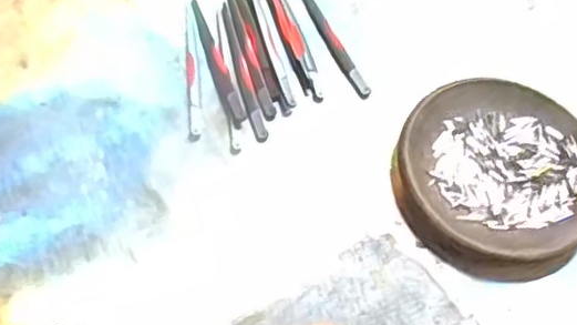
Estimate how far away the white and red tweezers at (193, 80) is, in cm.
44.0
